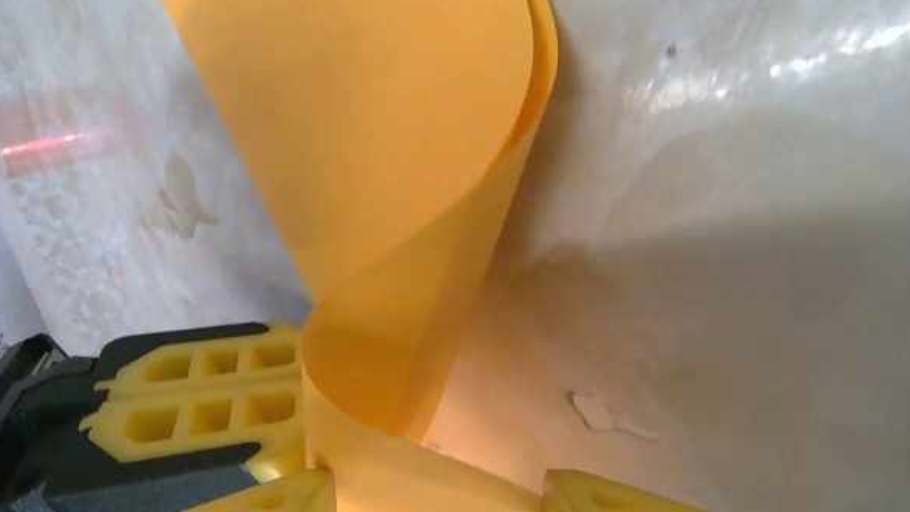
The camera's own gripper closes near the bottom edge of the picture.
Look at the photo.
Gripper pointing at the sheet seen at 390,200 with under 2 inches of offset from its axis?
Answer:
yes
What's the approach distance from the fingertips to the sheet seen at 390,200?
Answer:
Close to 4.7 centimetres.
